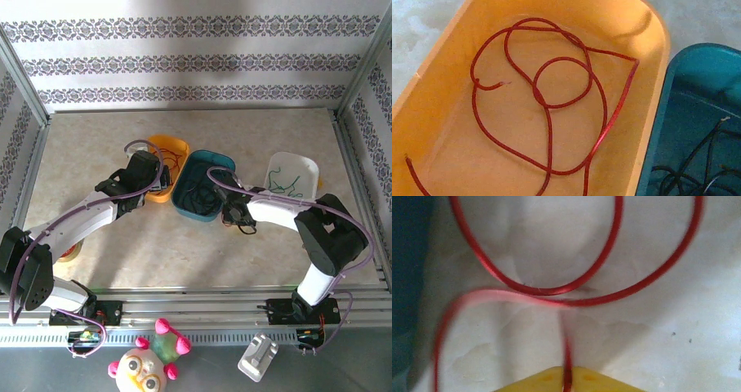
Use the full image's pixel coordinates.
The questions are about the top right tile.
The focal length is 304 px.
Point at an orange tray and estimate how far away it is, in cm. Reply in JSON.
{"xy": [438, 78], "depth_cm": 22.7}
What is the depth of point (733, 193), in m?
0.264
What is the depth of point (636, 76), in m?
0.281
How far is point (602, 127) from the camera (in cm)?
27.0
